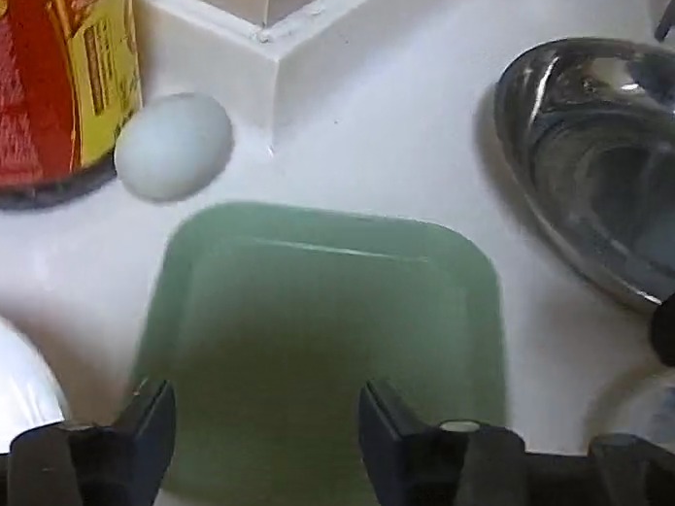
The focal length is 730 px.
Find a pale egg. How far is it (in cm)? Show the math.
Position in the image: (177, 157)
Edges: (129, 192), (219, 102)
Size in pixels = √((219 − 129)² + (192 − 102)²) = 127 px
Actual size ≈ 5.8 cm
Depth = focal length × actual size ÷ size in pixels = 730 × 5.8 ÷ 127 = 33.3 cm
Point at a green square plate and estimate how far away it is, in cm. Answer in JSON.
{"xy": [318, 342], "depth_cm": 28.2}
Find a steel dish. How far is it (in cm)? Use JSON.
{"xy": [667, 186], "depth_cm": 35.4}
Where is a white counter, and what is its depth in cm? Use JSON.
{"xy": [386, 89], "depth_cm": 39.8}
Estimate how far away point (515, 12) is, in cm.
47.5
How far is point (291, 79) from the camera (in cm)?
34.1
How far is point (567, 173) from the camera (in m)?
0.348
